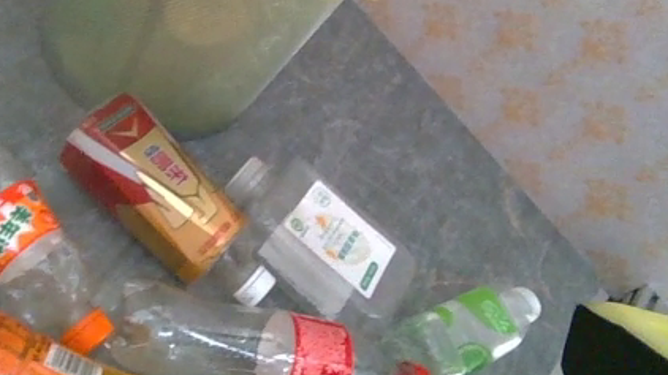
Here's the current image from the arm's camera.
**Question:** Is the gripper to the right or left of the white-labelled bottle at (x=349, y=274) in the image?
**Answer:** Left

**Question:** To place the orange cap at (x=92, y=329) at the white-labelled bottle, which direction across the image would it travel, left or right?
**Answer:** Right

